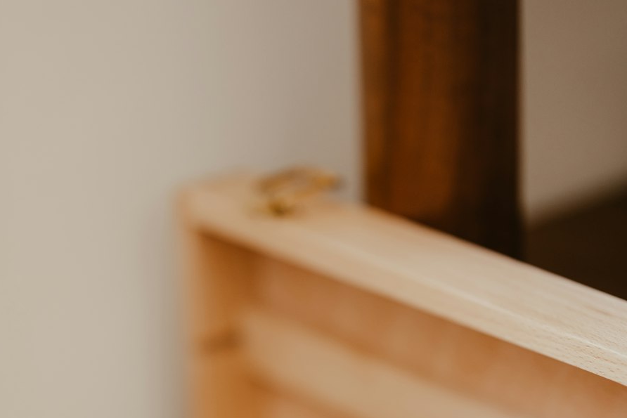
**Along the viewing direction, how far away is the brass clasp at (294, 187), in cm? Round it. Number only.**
76

